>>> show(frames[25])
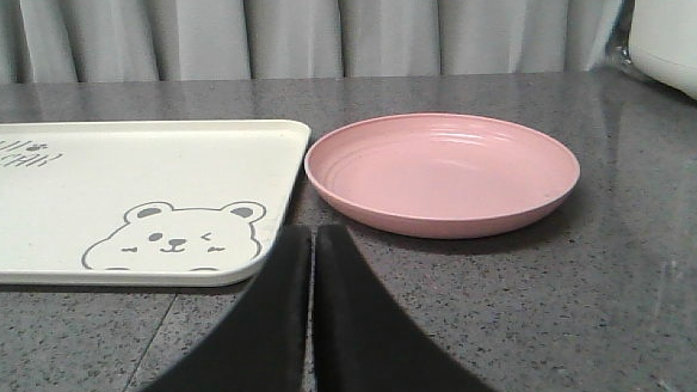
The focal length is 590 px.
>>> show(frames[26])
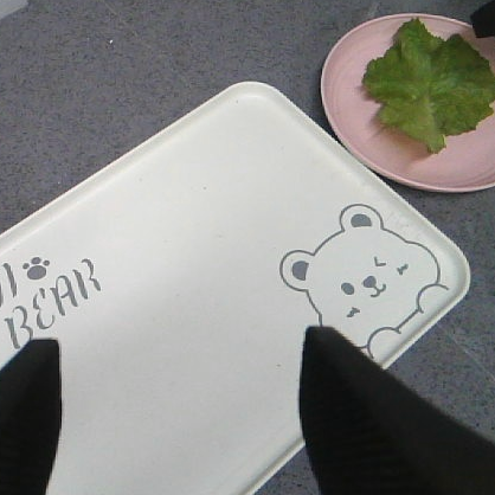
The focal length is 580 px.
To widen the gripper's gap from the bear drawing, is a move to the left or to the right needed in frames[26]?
Left.

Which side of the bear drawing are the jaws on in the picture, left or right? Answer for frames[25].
Right.

